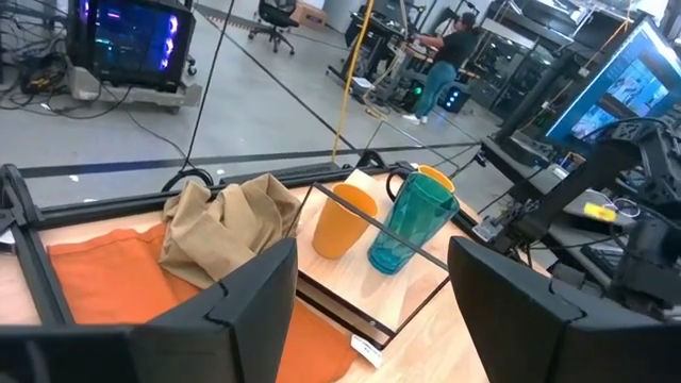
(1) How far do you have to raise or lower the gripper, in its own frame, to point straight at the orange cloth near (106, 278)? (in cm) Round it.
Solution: Down: 17 cm
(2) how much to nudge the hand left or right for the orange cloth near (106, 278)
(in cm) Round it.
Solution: Left: 29 cm
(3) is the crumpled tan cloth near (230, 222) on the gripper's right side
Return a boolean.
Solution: False
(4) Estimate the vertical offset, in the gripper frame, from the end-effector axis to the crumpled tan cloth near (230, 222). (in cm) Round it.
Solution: Down: 13 cm
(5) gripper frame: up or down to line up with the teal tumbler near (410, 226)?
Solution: Down
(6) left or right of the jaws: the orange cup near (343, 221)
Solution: Left
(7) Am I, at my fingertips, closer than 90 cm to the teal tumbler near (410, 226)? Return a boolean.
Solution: True
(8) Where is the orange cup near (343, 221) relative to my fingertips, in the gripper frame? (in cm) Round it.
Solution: Left: 1 cm, down: 15 cm and forward: 36 cm
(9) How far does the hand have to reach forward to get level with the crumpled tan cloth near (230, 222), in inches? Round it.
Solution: 12 in
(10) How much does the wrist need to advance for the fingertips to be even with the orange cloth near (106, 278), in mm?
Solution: 242 mm
